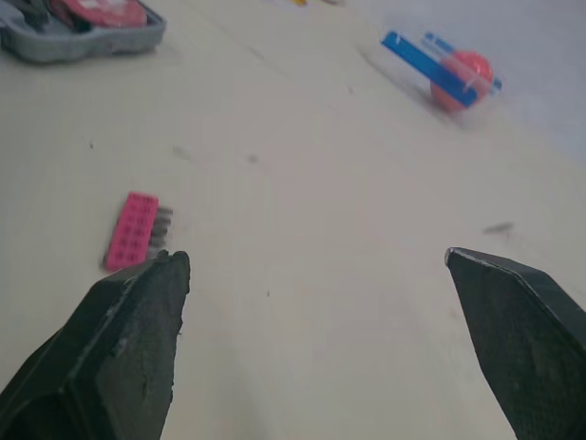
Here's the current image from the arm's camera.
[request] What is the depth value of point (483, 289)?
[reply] That's 8.2 cm.
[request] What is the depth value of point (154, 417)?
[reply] That's 7.1 cm.
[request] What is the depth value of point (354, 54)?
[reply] That's 51.3 cm.
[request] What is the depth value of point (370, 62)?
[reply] That's 51.8 cm.
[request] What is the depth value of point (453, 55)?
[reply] That's 48.2 cm.
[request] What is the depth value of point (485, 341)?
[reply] That's 8.2 cm.
